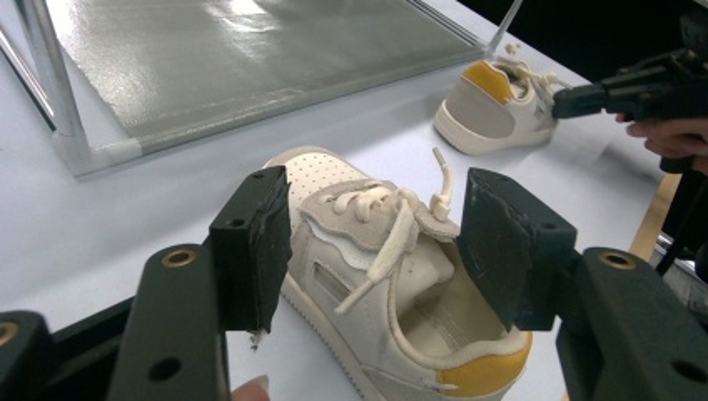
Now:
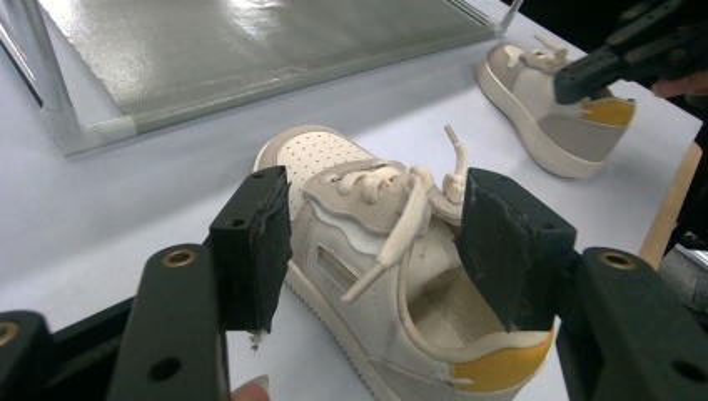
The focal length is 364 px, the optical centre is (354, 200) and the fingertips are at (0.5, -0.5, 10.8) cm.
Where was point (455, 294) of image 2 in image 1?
[444, 307]
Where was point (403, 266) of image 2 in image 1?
[393, 280]
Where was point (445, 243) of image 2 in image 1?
[433, 258]
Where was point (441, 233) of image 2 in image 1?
[430, 248]
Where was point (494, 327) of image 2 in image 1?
[480, 335]
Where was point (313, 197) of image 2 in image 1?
[309, 216]
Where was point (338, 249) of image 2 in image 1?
[333, 265]
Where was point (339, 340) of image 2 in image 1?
[335, 350]
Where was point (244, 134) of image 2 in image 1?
[244, 155]
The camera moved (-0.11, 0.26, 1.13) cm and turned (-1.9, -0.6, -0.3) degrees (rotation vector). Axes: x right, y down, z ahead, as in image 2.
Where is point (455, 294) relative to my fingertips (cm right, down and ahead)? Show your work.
In image 1: (444, 307)
Lens distortion: small
Corrected for the turn = (444, 307) rotated by (1.9, 0.6, 0.3) degrees = (447, 295)
Shift in x = 447 - 455 = -8 px, too small to triangulate
Estimated depth: about 16.8 cm
Right of the camera = (x - centre x) * depth / focal length = (455 - 354) * 16.8 / 364 = 4.7 cm
Down from the camera = (y - centre y) * depth / focal length = (294 - 200) * 16.8 / 364 = 4.3 cm
From the fingertips = (right, down, depth) - fingertips = (4.7, 4.3, 16.8) - (0.5, -0.5, 10.8) = (4.2, 4.8, 6.0) cm
Between the fingers? no
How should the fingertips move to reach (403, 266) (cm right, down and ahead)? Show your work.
In image 1: (393, 280)
Lens distortion: small
Corrected for the turn = (393, 280) rotated by (1.9, 0.6, 0.3) degrees = (396, 268)
Shift in x = 396 - 403 = -7 px, too small to triangulate
Estimated depth: about 11.4 cm
Right of the camera = (x - centre x) * depth / focal length = (403 - 354) * 11.4 / 364 = 1.5 cm
Down from the camera = (y - centre y) * depth / focal length = (266 - 200) * 11.4 / 364 = 2.1 cm
From the fingertips = (right, down, depth) - fingertips = (1.5, 2.1, 11.4) - (0.5, -0.5, 10.8) = (1.0, 2.6, 0.6) cm
Between the fingers? no
